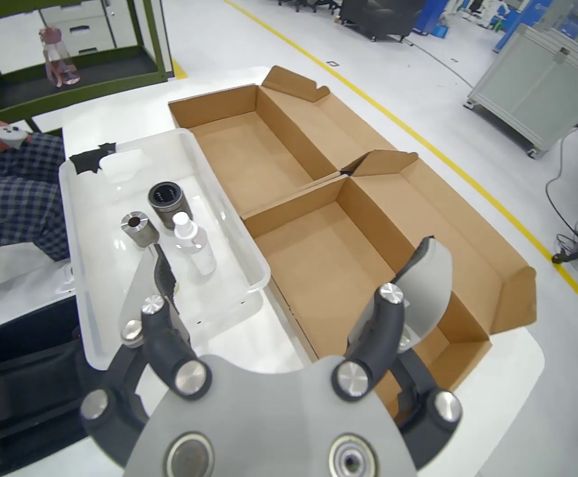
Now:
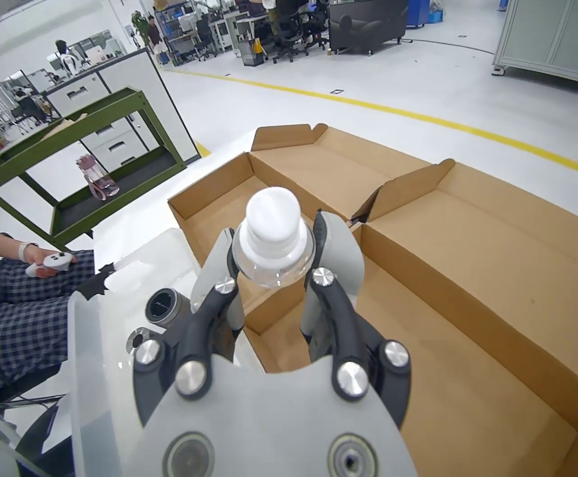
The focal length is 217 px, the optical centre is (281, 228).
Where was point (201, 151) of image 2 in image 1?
[176, 69]
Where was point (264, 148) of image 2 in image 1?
[273, 88]
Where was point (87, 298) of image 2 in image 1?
[78, 172]
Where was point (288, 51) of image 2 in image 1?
[296, 0]
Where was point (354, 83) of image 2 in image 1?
[350, 62]
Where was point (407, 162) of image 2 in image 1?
[386, 145]
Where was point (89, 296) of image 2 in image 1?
[80, 170]
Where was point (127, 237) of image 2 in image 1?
[105, 130]
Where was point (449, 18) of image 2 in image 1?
[451, 39]
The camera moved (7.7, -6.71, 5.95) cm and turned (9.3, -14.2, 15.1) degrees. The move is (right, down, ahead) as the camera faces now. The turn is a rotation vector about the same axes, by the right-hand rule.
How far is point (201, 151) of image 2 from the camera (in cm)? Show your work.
Same point in image 1: (176, 69)
Lens distortion: too large to triangulate
Depth ≈ 211.0 cm
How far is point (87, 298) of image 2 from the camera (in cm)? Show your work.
Same point in image 1: (78, 172)
Lens distortion: too large to triangulate
Depth ≈ 32.4 cm
